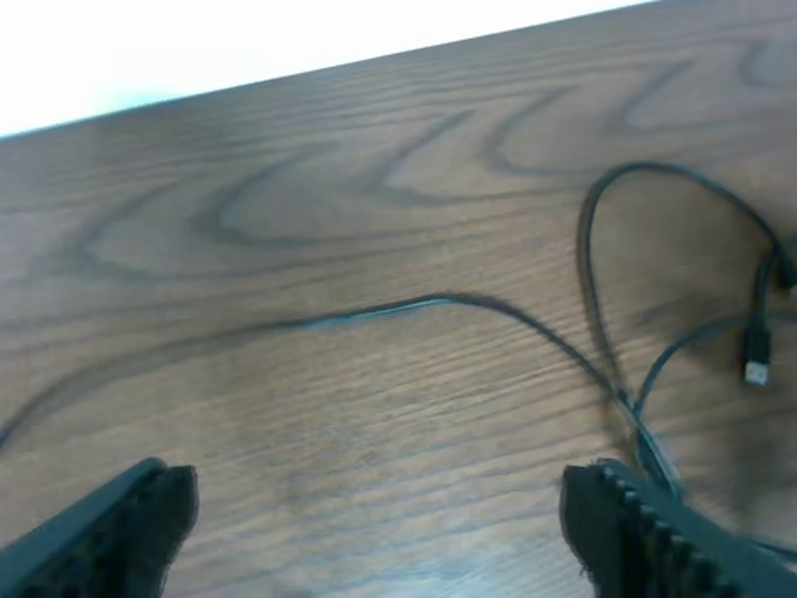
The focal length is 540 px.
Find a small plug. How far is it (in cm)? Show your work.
Location: (759, 338)
Opposite edges: (756, 323), (756, 384)
Size in pixels = 384 - 323 = 61 px
Real size ≈ 4.3 cm
Distance from the camera = focal length * real size / size in pixels = 540 * 4.3 / 61 = 38.1 cm
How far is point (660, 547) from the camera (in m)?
0.073
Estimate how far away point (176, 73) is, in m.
0.361
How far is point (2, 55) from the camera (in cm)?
30.5
